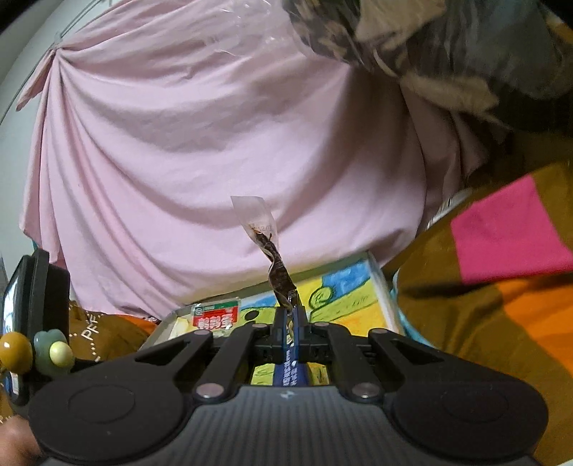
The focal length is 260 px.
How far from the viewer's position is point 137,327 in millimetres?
394

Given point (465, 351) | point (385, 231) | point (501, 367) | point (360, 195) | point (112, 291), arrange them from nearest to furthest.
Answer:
point (501, 367), point (465, 351), point (385, 231), point (360, 195), point (112, 291)

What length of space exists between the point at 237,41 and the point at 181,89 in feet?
0.466

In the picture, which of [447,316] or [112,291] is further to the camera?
[112,291]

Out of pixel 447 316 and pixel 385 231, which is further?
pixel 385 231

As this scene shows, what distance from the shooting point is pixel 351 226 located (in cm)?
35.2

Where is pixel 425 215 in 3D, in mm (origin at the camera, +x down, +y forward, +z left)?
(-45, 325, -186)

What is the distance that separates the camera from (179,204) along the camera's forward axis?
16.31 inches

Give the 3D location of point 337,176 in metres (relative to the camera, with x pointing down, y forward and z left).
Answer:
(-0.107, 0.379, -0.071)

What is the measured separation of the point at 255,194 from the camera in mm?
380

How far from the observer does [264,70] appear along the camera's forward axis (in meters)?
0.378

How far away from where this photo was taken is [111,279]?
448mm

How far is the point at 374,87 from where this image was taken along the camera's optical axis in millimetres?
360

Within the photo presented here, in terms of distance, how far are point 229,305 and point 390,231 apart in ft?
0.870

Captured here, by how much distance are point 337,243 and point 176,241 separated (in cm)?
25.8

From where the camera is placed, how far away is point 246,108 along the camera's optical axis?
0.392 meters

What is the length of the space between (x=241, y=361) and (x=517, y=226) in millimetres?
201

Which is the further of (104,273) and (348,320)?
(104,273)

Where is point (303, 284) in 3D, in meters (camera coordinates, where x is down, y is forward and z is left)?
(0.051, 0.380, -0.022)

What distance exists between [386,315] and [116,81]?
694 millimetres

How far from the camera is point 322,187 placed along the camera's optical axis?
37.8 centimetres

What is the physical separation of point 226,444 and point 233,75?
19.94 inches

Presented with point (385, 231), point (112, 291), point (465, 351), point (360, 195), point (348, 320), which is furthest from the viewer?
point (112, 291)
